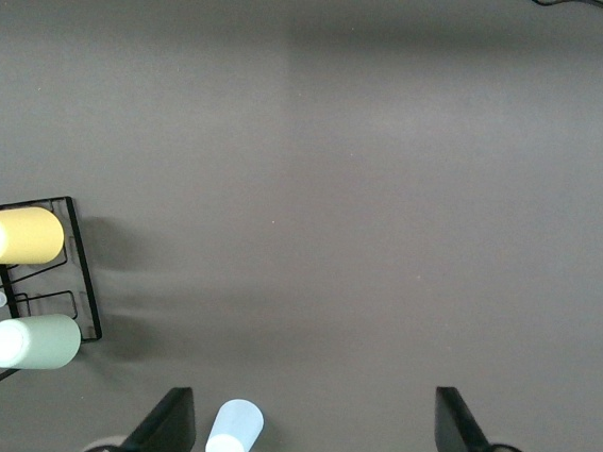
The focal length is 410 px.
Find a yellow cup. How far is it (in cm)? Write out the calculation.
Pixel: (27, 234)
Endpoints: (27, 207), (27, 263)
Size in pixels = 263 - 207 = 56 px
Real size: about 7.1 cm
Distance = focal length * real size / size in pixels = 410 * 7.1 / 56 = 52.0 cm
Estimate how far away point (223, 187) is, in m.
0.593
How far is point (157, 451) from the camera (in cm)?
12.2
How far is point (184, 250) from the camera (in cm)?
61.4
